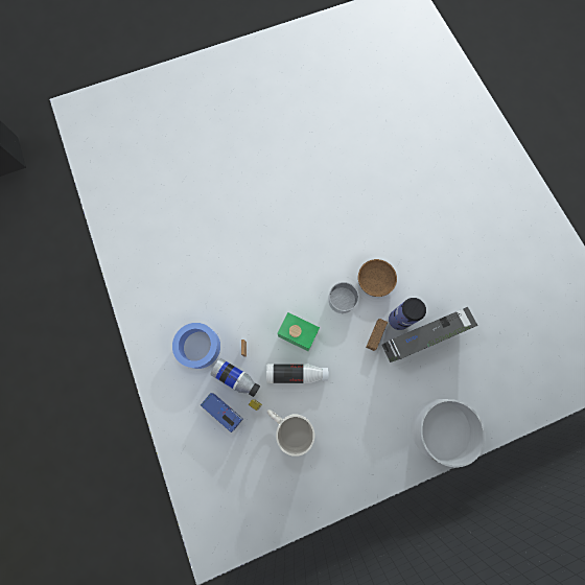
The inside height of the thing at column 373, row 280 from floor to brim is 2.3 cm.
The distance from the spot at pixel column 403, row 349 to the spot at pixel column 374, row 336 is 9.3 cm.
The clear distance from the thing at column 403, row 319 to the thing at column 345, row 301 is 8.6 cm.
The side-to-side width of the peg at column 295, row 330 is 2.8 cm.
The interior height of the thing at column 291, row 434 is 8.6 cm.
